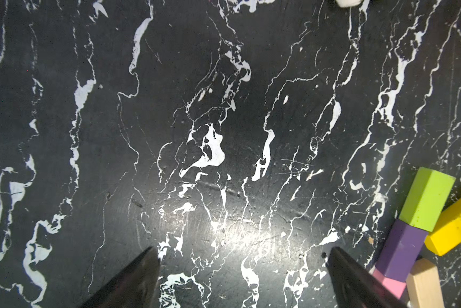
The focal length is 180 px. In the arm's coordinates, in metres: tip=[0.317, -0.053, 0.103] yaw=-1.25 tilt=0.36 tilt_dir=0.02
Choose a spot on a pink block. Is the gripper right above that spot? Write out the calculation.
Pink block: pixel (394, 286)
Going straight down, the gripper lands at: (237, 196)
Error right in the picture ~ 0.177 m
Error up in the picture ~ -0.102 m
Picture right, in the arm's axes = (cos(yaw), sin(yaw)) = (cos(-1.25), sin(-1.25)) = (0.315, -0.949)
Picture up, in the arm's axes = (-sin(yaw), cos(yaw)) = (0.949, 0.315)
Move = error right * picture right + error up * picture up = 0.177 * (0.315, -0.949) + (-0.102) * (0.949, 0.315) = (-0.041, -0.200) m
Target = tip + move = (0.317, -0.053) + (-0.041, -0.200) = (0.276, -0.253) m
Length of the move = sqrt((-0.041)**2 + (-0.200)**2) = 0.204 m
Lined up (within 0.02 m)? 0.204 >= 0.02, so no
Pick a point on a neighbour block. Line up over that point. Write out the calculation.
Neighbour block: pixel (405, 240)
Going straight down, the gripper lands at: (237, 196)
Error right in the picture ~ 0.183 m
Error up in the picture ~ -0.049 m
Picture right, in the arm's axes = (cos(yaw), sin(yaw)) = (cos(-1.25), sin(-1.25)) = (0.315, -0.949)
Picture up, in the arm's axes = (-sin(yaw), cos(yaw)) = (0.949, 0.315)
Move = error right * picture right + error up * picture up = 0.183 * (0.315, -0.949) + (-0.049) * (0.949, 0.315) = (0.011, -0.189) m
Target = tip + move = (0.317, -0.053) + (0.011, -0.189) = (0.328, -0.242) m
Length of the move = sqrt(0.011**2 + (-0.189)**2) = 0.189 m
Lined up already (within 0.02 m)? 0.189 >= 0.02, so no
